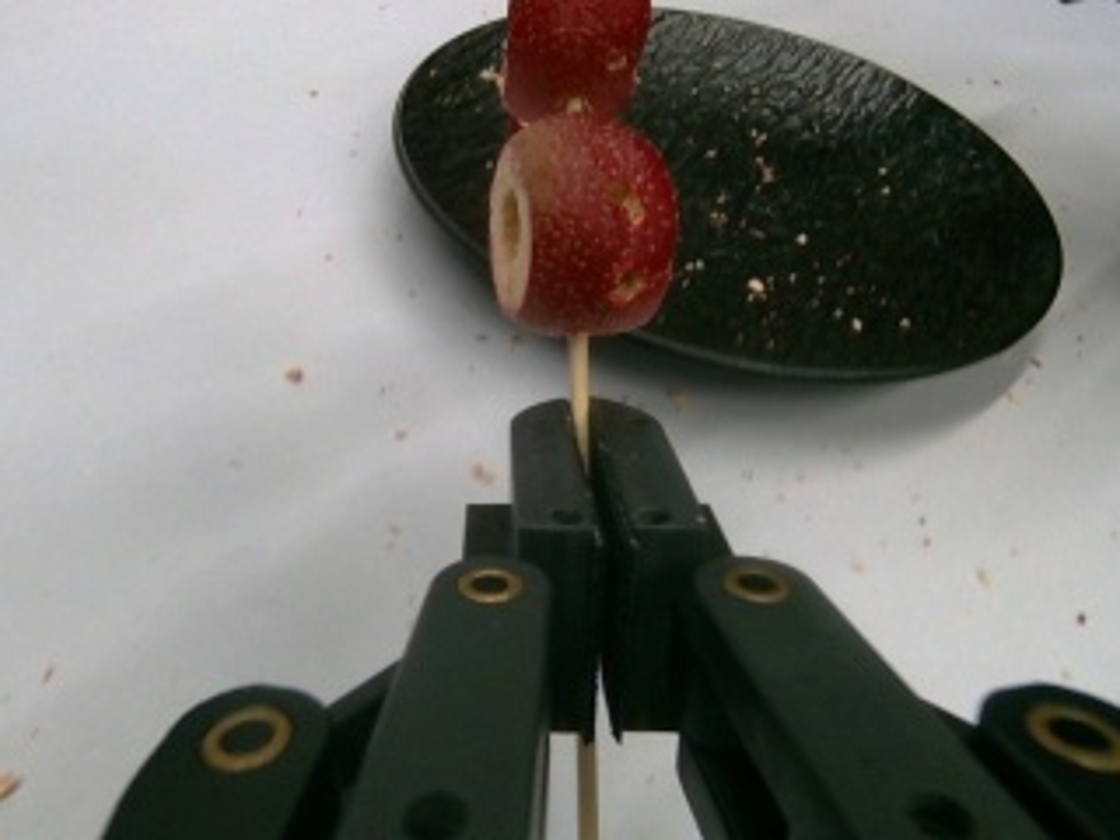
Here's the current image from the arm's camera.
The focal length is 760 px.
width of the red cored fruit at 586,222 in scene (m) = 0.023
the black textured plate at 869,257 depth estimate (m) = 0.233
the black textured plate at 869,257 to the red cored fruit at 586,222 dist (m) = 0.187
